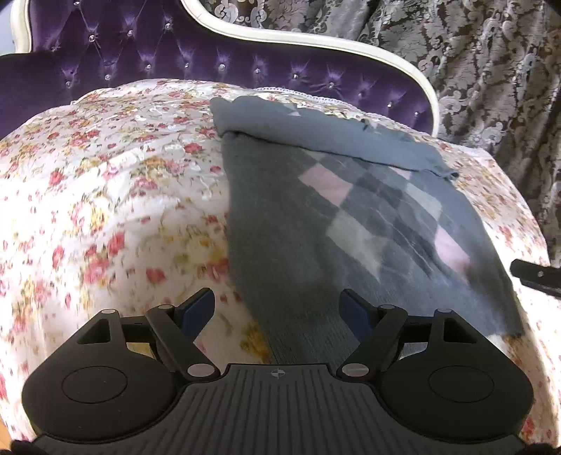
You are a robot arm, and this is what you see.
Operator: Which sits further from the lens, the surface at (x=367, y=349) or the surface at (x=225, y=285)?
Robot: surface at (x=225, y=285)
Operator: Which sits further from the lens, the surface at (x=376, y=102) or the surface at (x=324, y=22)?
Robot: surface at (x=376, y=102)
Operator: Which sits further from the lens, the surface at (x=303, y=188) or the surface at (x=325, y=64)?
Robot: surface at (x=325, y=64)
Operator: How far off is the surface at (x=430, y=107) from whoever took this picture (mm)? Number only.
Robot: 629
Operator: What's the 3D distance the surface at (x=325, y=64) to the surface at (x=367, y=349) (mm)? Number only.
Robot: 668
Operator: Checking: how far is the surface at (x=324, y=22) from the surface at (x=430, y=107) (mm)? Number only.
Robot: 401
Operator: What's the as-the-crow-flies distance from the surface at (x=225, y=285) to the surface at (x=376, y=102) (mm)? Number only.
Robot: 661
